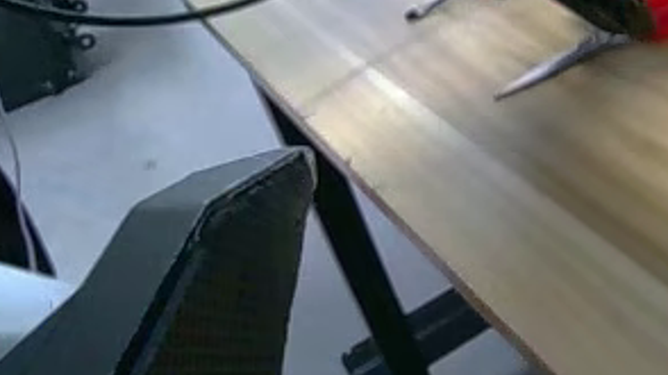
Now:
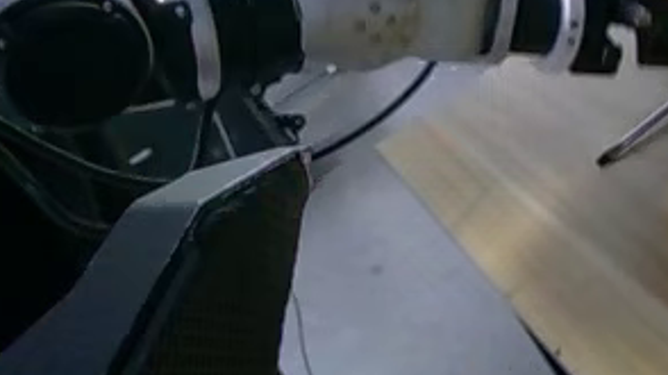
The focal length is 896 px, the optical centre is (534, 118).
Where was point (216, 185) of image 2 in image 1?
on the gripper
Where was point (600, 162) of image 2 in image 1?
[409, 19]
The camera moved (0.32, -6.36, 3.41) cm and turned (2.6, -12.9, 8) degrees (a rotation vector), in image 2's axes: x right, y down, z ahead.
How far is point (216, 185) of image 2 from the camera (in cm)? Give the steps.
Same point in image 1: it moves with the camera, so can't triangulate
Estimated depth ≈ 8.5 cm
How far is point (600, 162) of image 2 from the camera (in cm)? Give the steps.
Same point in image 1: (409, 19)
Lens distortion: small
With the camera's turn undone = (409, 19) rotated by (-2.6, 12.9, -8) degrees = (602, 65)
Disparity in y = 65 − 162 = -97 px
Pixels from centre = 65 − 118 = -53 px
Depth = (focal length × move down − pixels from centre × move ahead) ÷ disparity = (896 × (-6.36) − (-53) × 3.41) ÷ (-97) = (-5698.56 − (-180.73)) ÷ (-97) = -5517.83 ÷ (-97) = 56.9 cm
